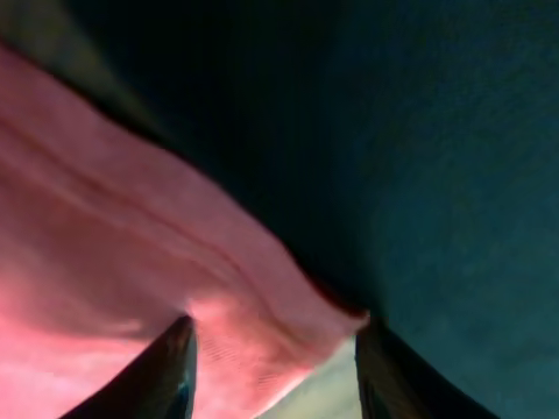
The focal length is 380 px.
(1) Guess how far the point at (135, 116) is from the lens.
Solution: 7.0 centimetres
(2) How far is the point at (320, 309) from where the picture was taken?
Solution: 9.1 centimetres
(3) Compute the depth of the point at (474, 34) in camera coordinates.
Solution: 6.4 centimetres
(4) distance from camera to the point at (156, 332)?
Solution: 9.5 centimetres
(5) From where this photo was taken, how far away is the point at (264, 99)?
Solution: 6.8 centimetres
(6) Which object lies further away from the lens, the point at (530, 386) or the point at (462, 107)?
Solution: The point at (530, 386)
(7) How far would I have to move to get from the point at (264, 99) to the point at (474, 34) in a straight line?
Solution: 3.7 centimetres
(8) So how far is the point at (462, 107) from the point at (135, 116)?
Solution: 6.1 centimetres
